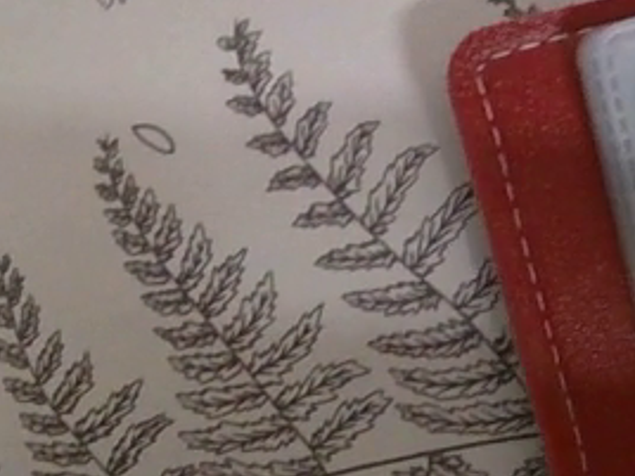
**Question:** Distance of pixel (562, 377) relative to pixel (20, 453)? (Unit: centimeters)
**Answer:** 6.1cm

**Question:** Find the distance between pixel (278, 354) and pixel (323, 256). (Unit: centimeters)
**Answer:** 1.2cm

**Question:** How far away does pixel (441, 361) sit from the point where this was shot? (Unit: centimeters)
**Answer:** 10.4cm

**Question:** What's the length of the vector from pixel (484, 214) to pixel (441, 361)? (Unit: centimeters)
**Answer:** 1.8cm

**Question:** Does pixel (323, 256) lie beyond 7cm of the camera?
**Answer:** yes

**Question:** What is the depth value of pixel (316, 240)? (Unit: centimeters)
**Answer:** 10.4cm

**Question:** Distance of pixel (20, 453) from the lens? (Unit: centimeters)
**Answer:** 10.6cm

